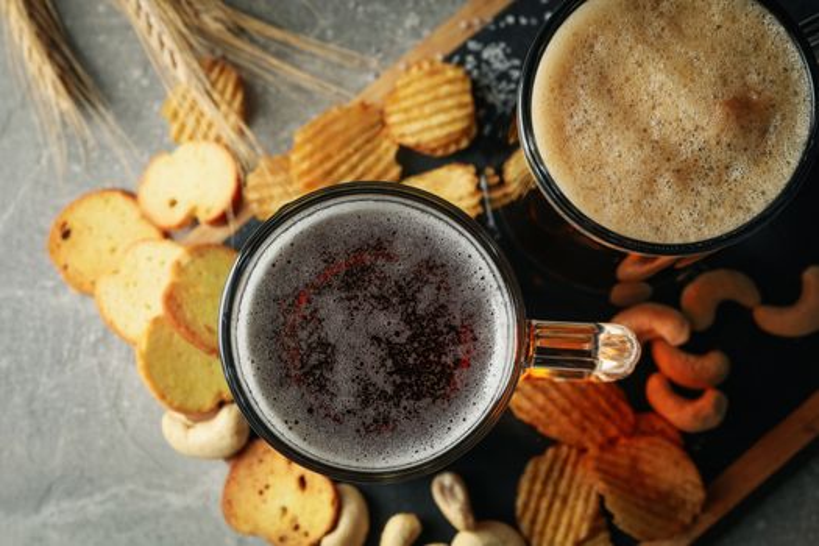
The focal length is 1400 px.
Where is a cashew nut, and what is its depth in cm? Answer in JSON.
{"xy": [206, 434], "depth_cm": 48.1}
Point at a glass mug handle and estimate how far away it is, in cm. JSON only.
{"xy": [579, 350], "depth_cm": 40.6}
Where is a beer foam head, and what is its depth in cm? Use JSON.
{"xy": [375, 334], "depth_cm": 39.9}
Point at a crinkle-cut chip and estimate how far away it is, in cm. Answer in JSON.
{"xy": [574, 411], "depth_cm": 47.8}
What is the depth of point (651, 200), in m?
0.415
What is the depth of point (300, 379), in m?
0.399
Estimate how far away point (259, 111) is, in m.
0.502
